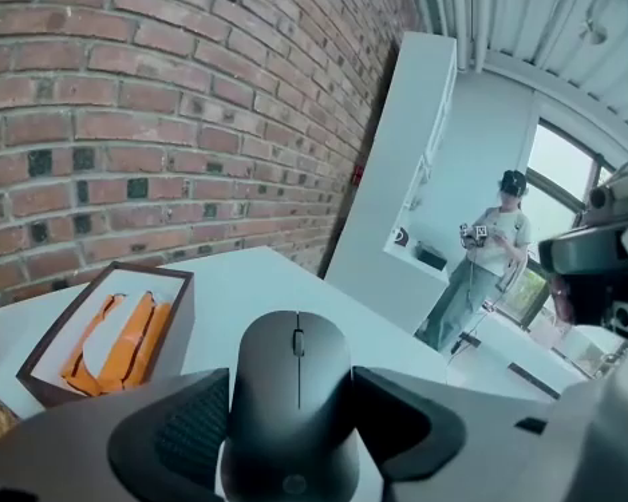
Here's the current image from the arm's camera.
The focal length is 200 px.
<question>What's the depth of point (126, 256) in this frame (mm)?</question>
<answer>323 mm</answer>
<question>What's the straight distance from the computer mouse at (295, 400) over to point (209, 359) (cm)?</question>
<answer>23.0 cm</answer>
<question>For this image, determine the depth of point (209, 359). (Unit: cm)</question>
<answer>23.3 cm</answer>
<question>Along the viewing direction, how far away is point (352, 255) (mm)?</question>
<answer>1100 mm</answer>
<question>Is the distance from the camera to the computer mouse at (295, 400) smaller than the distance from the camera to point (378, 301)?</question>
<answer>yes</answer>
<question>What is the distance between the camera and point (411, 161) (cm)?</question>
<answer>87.9 cm</answer>
